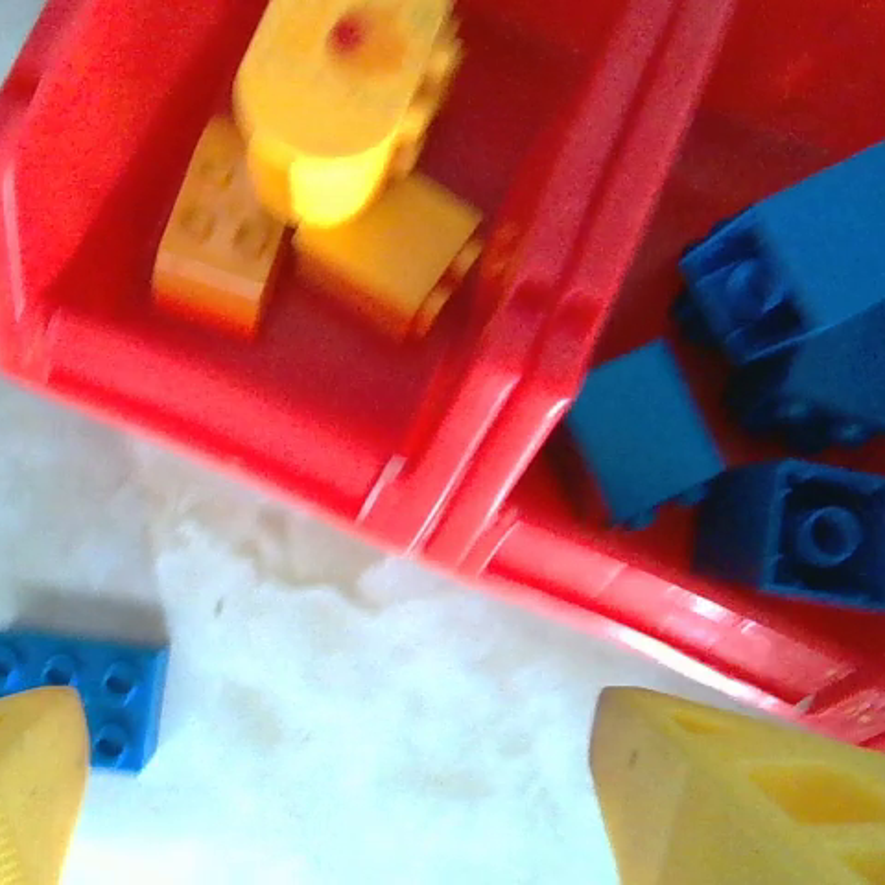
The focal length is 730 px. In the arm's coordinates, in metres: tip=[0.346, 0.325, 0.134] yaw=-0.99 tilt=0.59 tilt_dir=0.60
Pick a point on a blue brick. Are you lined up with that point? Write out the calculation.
Blue brick: at (841, 388)
Where the gripper would land: (344, 627)
Error right in the picture ≈ 0.130 m
Error up in the picture ≈ 0.063 m
Picture right, in the arm's axes = (cos(yaw), sin(yaw)) = (cos(-0.99), sin(-0.99)) = (0.549, -0.836)
Picture up, in the arm's axes = (-sin(yaw), cos(yaw)) = (0.836, 0.549)
Move = error right × picture right + error up × picture up = 0.130 × (0.549, -0.836) + 0.063 × (0.836, 0.549) = (0.124, -0.074) m
Goal = tip + move = (0.346, 0.325) + (0.124, -0.074) = (0.470, 0.251) m
Distance to move = √(0.124² + (-0.074)²) = 0.144 m
Lined up (within 0.02 m)? 0.144 ≥ 0.02, so no
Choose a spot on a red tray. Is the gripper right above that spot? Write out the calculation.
Red tray: at (616, 109)
Where the gripper would land: (344, 627)
Error right in the picture ≈ 0.057 m
Error up in the picture ≈ 0.112 m
Picture right, in the arm's axes = (cos(yaw), sin(yaw)) = (cos(-0.99), sin(-0.99)) = (0.549, -0.836)
Picture up, in the arm's axes = (-sin(yaw), cos(yaw)) = (0.836, 0.549)
Move = error right × picture right + error up × picture up = 0.057 × (0.549, -0.836) + 0.112 × (0.836, 0.549) = (0.125, 0.014) m
Goal = tip + move = (0.346, 0.325) + (0.125, 0.014) = (0.471, 0.339) m
Distance to move = √(0.125² + 0.014²) = 0.126 m
Lined up (within 0.02 m)? 0.126 ≥ 0.02, so no
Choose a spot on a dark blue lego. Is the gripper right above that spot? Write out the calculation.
Dark blue lego: at (644, 443)
Where the gripper would land: (344, 627)
Error right in the picture ≈ 0.076 m
Error up in the picture ≈ 0.049 m
Picture right, in the arm's axes = (cos(yaw), sin(yaw)) = (cos(-0.99), sin(-0.99)) = (0.549, -0.836)
Picture up, in the arm's axes = (-sin(yaw), cos(yaw)) = (0.836, 0.549)
Move = error right × picture right + error up × picture up = 0.076 × (0.549, -0.836) + 0.049 × (0.836, 0.549) = (0.083, -0.037) m
Goal = tip + move = (0.346, 0.325) + (0.083, -0.037) = (0.429, 0.288) m
Distance to move = √(0.083² + (-0.037)²) = 0.091 m
Lined up (within 0.02 m)? 0.091 ≥ 0.02, so no
